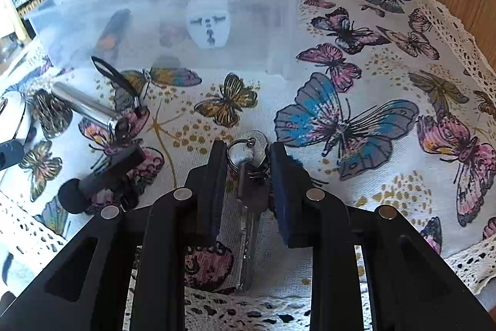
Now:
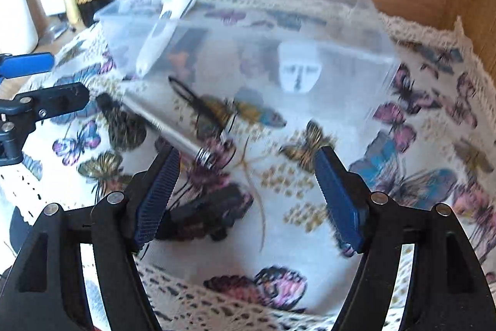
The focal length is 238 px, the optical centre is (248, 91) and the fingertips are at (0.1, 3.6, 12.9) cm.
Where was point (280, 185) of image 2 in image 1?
[195, 143]
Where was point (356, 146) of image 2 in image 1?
[284, 92]
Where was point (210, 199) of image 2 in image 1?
[113, 164]
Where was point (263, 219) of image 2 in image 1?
[175, 180]
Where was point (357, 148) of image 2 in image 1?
[285, 93]
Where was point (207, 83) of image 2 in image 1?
[129, 58]
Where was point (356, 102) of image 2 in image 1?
[274, 44]
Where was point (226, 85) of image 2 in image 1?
[145, 57]
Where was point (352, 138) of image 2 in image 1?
[279, 85]
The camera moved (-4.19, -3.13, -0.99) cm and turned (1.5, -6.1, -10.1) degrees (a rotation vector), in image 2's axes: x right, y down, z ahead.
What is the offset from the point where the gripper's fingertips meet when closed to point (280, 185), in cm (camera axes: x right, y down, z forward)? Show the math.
In image 1: (195, 143)
Lens distortion: small
With the camera's turn undone = (195, 143) rotated by (-1.5, 6.1, 10.1) degrees = (212, 141)
Parallax in x = 212 - 280 = -68 px
Pixels from centre = 212 - 248 = -36 px
Depth = (focal length * move right - pixels from centre * move ahead) / parallax = (238 * (-4.19) - (-36) * (-0.99)) / (-68) = (-997.22 - 35.64) / (-68) = -1032.86 / (-68) = 15.2 cm
Right of the camera ≈ 2.2 cm
Down from the camera ≈ 6.4 cm
From the fingertips = (right, down, depth) - fingertips = (2.2, 6.4, 15.2) - (0.1, 3.6, 12.9) = (2.1, 2.8, 2.3) cm
Between the fingers? no
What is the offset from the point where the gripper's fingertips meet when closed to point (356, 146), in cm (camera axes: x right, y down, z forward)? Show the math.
In image 1: (284, 92)
Lens distortion: too large to triangulate
Estimated depth ≈ 16.3 cm
Right of the camera ≈ 8.2 cm
Down from the camera ≈ 4.2 cm
From the fingertips = (right, down, depth) - fingertips = (8.2, 4.2, 16.3) - (0.1, 3.6, 12.9) = (8.1, 0.6, 3.4) cm
Between the fingers? no
